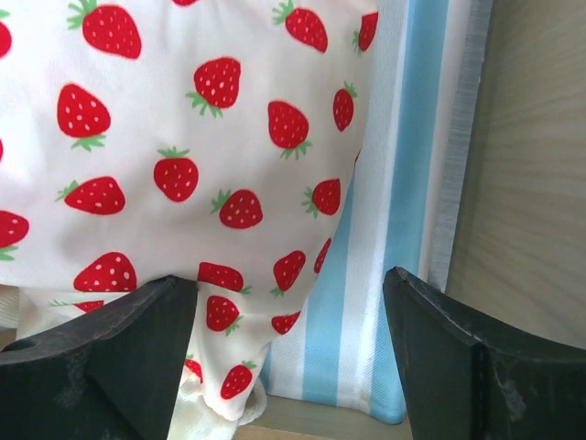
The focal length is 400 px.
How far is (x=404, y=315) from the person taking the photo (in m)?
0.121

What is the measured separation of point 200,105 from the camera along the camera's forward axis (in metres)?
0.123

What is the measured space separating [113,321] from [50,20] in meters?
0.087

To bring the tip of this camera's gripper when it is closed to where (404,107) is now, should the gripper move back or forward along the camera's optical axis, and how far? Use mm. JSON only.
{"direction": "forward", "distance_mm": 27}

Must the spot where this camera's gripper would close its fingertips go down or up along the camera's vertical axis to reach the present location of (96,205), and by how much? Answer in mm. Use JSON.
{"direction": "up", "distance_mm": 24}

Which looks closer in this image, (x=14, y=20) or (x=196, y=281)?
(x=14, y=20)

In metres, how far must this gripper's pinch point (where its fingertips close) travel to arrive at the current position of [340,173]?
0.042

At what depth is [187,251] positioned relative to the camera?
13.5cm

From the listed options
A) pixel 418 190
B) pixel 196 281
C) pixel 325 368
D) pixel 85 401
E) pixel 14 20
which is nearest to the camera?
pixel 85 401

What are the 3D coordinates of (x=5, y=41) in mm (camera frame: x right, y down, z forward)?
(-81, -50, 112)

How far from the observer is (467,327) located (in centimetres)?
8.5

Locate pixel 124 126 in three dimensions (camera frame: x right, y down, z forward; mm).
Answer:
(-50, -28, 120)

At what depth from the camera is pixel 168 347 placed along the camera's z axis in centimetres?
11.7

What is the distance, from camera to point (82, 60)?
0.115 meters

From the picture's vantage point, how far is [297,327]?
219 mm

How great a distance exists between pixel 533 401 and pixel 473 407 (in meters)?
0.020

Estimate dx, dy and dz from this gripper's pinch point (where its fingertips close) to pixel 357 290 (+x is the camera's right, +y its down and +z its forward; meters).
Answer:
(0.035, 0.017, 0.058)

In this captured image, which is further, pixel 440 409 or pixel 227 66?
pixel 227 66

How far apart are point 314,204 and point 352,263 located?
67 mm

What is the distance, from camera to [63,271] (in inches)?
4.99

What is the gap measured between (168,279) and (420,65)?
0.447ft

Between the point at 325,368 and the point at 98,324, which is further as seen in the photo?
the point at 325,368

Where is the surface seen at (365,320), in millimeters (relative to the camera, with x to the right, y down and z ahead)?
(39, 53, 210)

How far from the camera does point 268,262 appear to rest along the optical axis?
0.489 feet

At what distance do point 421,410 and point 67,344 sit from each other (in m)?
0.088

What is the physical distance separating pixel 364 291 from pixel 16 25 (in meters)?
0.176

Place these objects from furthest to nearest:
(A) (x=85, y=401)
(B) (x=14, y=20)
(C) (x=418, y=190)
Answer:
(C) (x=418, y=190) → (B) (x=14, y=20) → (A) (x=85, y=401)
